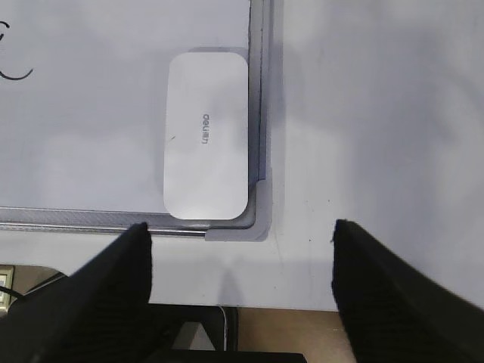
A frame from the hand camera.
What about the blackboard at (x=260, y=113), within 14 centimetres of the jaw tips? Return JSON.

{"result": false}

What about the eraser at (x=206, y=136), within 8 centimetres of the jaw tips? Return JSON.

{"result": false}

